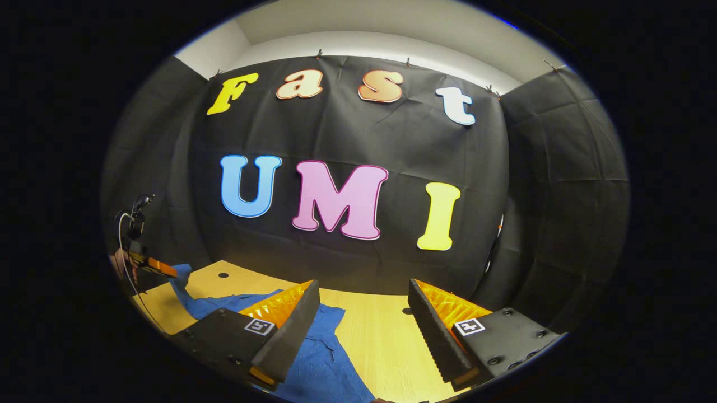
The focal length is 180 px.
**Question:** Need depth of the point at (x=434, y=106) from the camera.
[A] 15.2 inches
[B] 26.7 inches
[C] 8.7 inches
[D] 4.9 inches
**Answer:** [B]

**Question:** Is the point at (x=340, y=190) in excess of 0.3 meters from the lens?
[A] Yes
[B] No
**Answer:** [A]

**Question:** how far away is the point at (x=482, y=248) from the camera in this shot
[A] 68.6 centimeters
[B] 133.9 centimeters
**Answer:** [A]

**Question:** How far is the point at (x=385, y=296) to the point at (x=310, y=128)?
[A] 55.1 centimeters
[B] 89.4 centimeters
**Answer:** [B]

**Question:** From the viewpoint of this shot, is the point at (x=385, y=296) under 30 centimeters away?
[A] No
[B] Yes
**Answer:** [A]

